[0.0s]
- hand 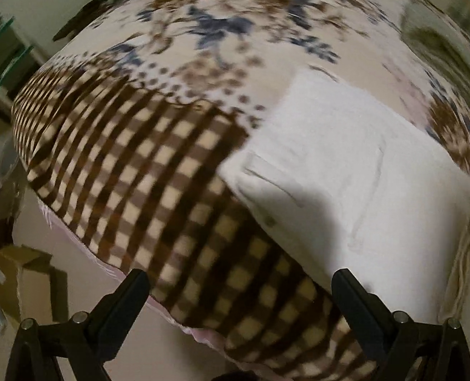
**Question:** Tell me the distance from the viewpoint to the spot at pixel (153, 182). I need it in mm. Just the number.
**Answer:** 199

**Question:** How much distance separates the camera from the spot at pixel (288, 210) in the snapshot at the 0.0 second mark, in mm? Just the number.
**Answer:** 171

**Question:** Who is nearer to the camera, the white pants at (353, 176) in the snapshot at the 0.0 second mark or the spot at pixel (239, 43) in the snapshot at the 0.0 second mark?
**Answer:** white pants at (353, 176) in the snapshot at the 0.0 second mark

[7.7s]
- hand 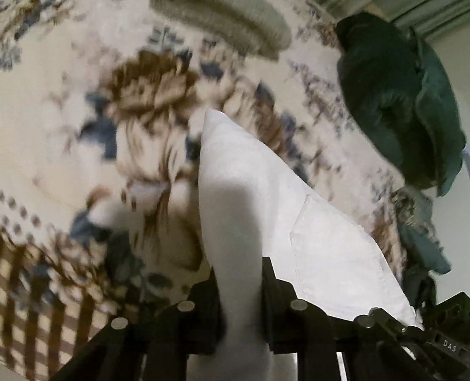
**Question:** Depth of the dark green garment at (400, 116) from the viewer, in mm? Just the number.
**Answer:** 446

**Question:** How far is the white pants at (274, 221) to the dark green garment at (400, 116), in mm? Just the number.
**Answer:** 526

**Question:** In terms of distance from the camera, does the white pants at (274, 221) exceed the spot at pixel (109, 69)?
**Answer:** no

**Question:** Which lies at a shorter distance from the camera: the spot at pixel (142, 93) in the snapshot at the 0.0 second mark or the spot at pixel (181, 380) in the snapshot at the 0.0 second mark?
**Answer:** spot at pixel (142, 93) in the snapshot at the 0.0 second mark

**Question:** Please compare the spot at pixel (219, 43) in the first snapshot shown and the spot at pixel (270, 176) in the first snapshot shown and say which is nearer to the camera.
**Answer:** spot at pixel (270, 176) in the first snapshot shown

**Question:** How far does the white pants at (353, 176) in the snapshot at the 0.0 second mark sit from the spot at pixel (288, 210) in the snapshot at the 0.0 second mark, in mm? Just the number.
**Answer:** 73

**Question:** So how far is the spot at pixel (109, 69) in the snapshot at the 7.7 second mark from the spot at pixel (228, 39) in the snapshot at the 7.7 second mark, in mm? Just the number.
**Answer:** 248

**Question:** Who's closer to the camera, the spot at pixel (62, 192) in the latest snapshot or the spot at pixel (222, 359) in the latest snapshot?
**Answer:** spot at pixel (222, 359) in the latest snapshot

